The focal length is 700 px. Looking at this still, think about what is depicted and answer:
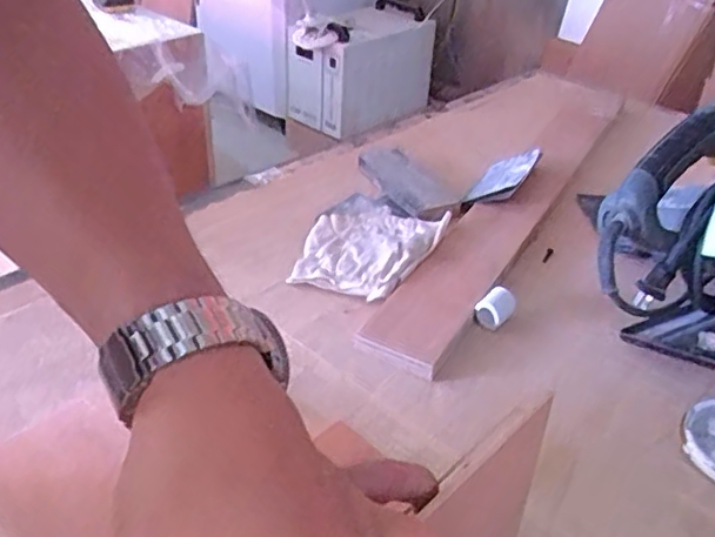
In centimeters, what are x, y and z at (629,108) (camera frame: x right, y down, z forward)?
(43.2, -25.4, 109.5)

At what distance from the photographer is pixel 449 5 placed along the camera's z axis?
2174 mm

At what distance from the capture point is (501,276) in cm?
70.2

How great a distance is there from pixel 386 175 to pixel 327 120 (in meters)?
1.32

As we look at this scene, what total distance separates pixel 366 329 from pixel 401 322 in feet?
0.11

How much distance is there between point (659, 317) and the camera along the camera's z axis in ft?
2.05

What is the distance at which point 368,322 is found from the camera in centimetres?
64.5

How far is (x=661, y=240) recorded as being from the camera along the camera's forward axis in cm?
59.1

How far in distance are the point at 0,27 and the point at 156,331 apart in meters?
0.45

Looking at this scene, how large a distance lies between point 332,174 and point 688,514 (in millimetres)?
576

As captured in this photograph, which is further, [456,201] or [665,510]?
[456,201]

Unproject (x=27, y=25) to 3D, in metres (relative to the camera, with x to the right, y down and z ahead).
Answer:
(-0.266, -0.196, 0.562)

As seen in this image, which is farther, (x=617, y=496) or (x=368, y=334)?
(x=368, y=334)

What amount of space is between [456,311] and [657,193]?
0.657 feet

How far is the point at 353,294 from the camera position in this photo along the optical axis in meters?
0.68

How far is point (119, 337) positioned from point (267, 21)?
1.98 metres

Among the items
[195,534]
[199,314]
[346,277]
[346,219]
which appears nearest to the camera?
[195,534]

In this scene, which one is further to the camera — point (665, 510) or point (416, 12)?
point (416, 12)

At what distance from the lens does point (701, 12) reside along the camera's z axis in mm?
1603

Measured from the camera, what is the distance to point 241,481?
230mm

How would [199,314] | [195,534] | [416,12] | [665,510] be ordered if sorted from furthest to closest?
1. [416,12]
2. [665,510]
3. [199,314]
4. [195,534]

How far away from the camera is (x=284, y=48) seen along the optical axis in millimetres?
2093

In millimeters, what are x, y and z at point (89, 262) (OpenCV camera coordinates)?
(-98, -2, 258)
